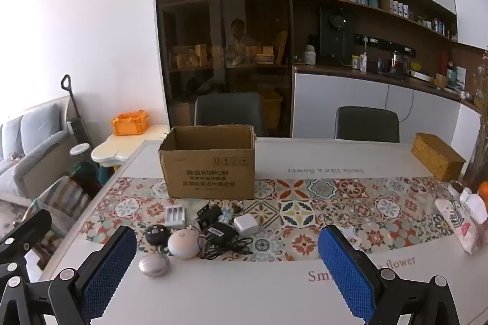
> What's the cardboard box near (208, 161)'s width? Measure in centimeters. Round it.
The cardboard box near (208, 161): about 22 cm.
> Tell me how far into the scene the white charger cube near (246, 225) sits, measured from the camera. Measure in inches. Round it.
It's roughly 18 in from the lens.
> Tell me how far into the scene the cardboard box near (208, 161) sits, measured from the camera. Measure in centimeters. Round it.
Close to 50 cm.
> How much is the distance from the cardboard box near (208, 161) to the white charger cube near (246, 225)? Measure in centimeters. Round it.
It's about 17 cm.
